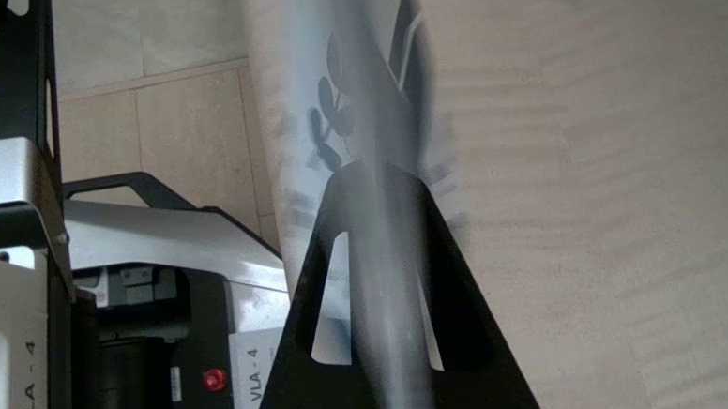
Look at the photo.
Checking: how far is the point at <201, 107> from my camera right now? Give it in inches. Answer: About 48.8 inches
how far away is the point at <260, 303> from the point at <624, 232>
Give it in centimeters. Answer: About 61.3 centimeters
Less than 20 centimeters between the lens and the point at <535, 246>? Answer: No
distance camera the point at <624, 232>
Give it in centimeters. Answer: About 25.8 centimeters
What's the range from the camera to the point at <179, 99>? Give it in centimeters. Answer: About 124.9 centimeters
